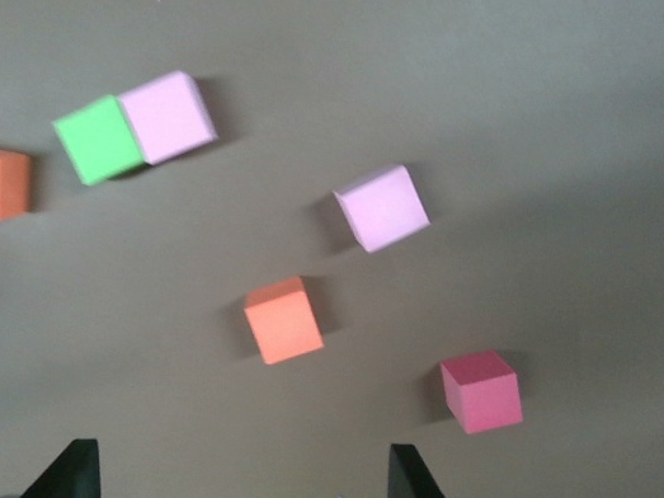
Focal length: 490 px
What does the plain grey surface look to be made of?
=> Smooth, matte material, possibly painted or laminated
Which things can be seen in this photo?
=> Colored blocks and two dark gripper tips
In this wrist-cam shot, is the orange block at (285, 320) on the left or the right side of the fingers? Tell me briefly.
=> The orange block at (285, 320)? right.
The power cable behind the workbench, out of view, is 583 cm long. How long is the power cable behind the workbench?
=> The power cable is 583 cm long.
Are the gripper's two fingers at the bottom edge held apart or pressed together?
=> The two fingers are held apart.
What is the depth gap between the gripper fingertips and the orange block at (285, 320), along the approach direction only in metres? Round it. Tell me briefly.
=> 0.32 m from the fingertips.
